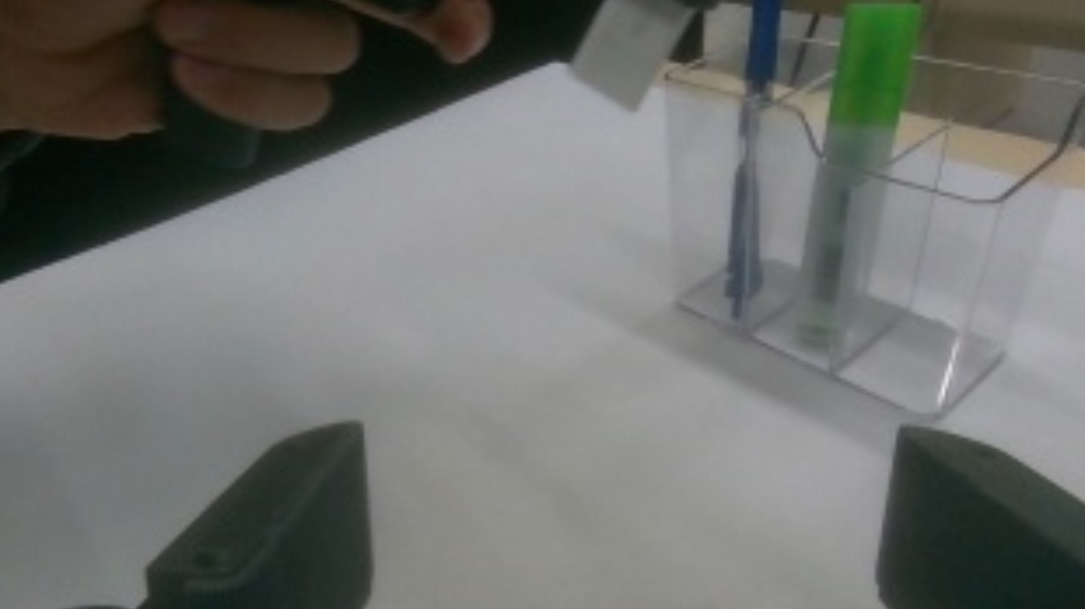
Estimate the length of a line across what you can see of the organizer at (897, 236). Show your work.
True span ≈ 13.1 cm
Opposite edges: (672, 197), (1039, 254)
Span in pixels = √((1039 − 672)² + (254 − 197)²) = 371 px
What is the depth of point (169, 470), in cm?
30.2
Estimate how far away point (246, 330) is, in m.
0.373
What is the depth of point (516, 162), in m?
0.482
